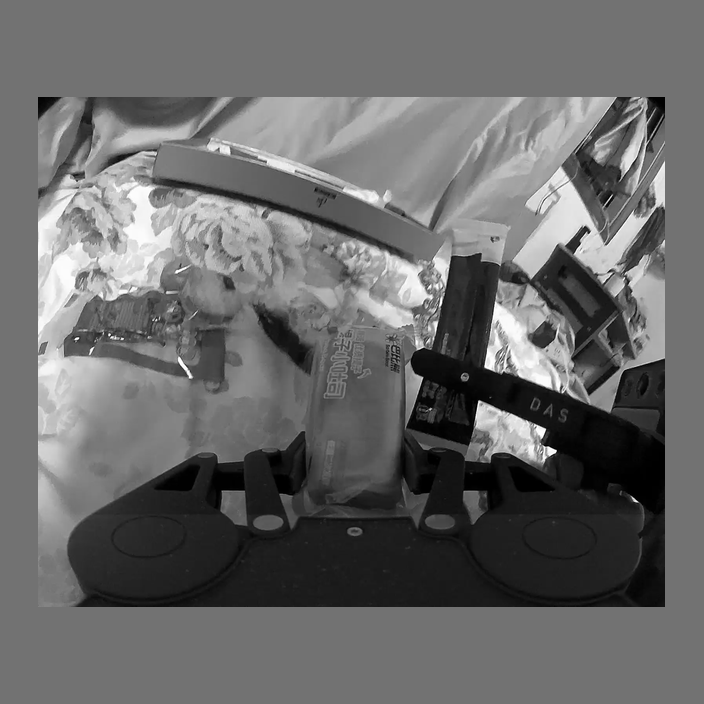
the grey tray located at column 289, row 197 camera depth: 252 mm.
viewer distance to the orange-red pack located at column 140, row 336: 166 mm.
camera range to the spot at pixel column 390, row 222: 300 mm.
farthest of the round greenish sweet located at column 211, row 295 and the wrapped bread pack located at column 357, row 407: The round greenish sweet.
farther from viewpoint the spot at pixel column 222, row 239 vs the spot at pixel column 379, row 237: The spot at pixel column 379, row 237.
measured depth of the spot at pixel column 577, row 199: 742 mm.
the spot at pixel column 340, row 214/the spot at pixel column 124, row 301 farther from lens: The spot at pixel column 340, row 214.
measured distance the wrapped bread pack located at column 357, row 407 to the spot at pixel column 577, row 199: 1247 mm.
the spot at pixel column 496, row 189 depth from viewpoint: 581 mm.
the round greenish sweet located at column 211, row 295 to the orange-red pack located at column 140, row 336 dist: 63 mm.
